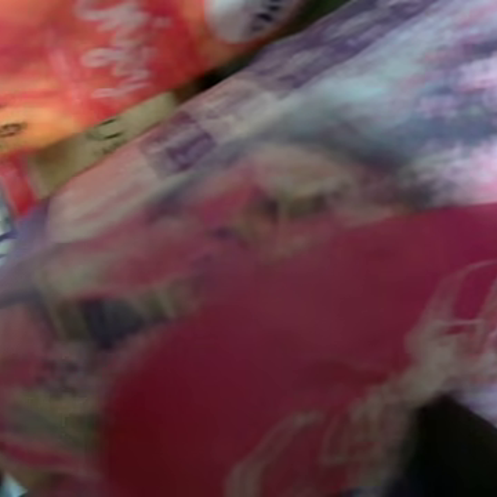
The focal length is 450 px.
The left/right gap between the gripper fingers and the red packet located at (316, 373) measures 16 millimetres right.
